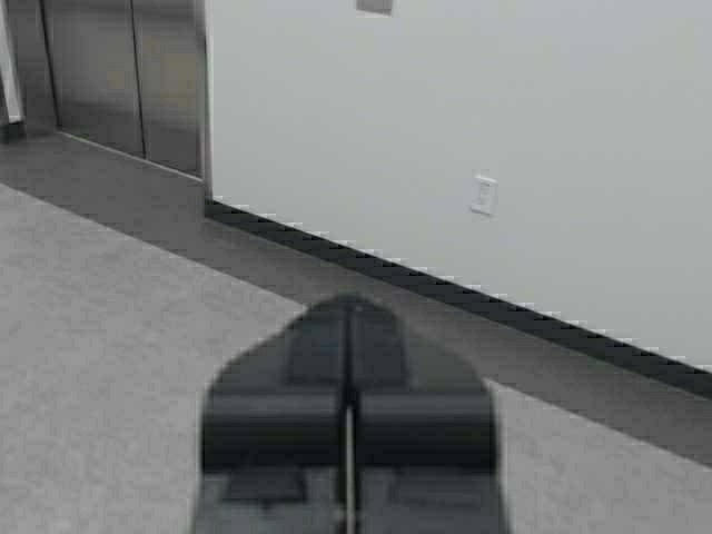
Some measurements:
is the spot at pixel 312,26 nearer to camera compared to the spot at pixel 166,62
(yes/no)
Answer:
Yes
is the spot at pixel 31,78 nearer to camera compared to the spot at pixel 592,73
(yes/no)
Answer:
No
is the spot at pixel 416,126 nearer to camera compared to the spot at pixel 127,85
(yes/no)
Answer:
Yes
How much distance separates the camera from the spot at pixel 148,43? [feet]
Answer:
9.2 feet
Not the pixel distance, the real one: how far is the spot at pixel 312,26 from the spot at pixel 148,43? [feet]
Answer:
3.1 feet
